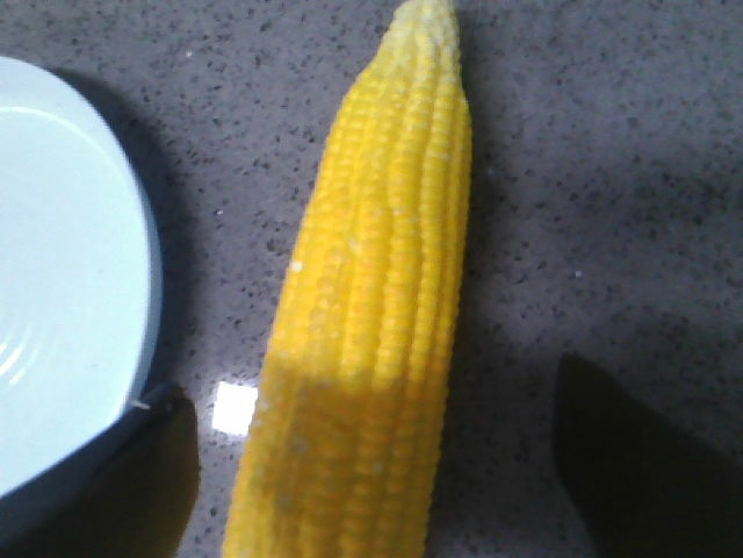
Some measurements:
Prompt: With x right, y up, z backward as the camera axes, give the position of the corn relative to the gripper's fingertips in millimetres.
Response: (-10, -17, -16)

